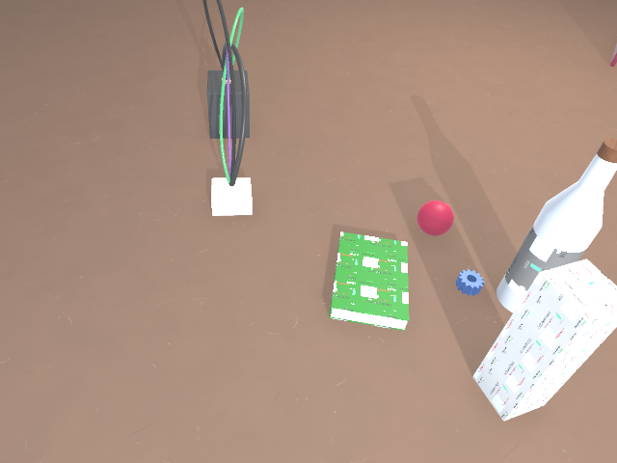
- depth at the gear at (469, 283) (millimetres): 771
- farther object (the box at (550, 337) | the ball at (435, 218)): ball
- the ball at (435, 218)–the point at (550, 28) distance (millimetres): 1427
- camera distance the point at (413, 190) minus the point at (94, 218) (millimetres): 142
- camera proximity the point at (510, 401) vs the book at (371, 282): point at (510, 401)
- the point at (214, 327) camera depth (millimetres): 689
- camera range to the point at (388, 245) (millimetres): 813
